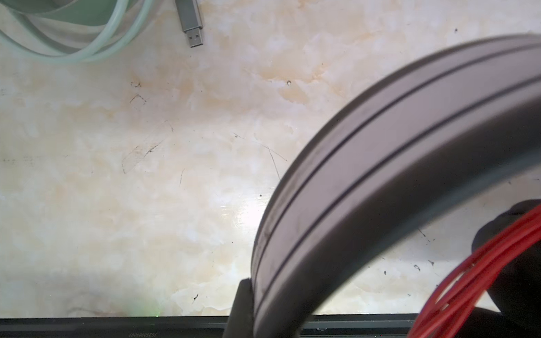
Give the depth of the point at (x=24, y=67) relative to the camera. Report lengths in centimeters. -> approximately 20.4 cm
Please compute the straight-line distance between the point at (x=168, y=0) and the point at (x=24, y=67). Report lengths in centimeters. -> approximately 15.6 cm
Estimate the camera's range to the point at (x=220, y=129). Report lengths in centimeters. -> approximately 21.5 cm
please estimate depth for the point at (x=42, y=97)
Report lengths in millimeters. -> approximately 210 mm
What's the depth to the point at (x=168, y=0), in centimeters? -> approximately 19.0 cm
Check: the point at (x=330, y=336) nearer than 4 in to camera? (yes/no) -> no
